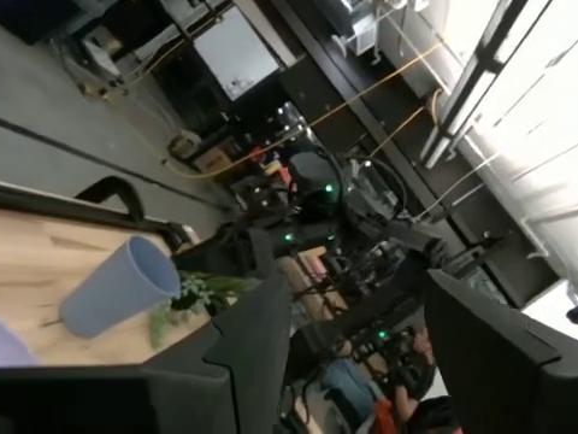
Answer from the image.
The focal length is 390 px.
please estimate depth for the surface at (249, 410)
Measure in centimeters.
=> approx. 6.7 cm
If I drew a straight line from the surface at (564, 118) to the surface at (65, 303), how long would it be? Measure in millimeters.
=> approx. 4019 mm
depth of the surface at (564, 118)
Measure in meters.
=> approx. 3.266 m
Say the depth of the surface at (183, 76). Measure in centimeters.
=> approx. 523.2 cm
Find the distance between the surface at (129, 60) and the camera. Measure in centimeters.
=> approx. 482.7 cm
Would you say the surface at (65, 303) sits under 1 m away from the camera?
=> yes
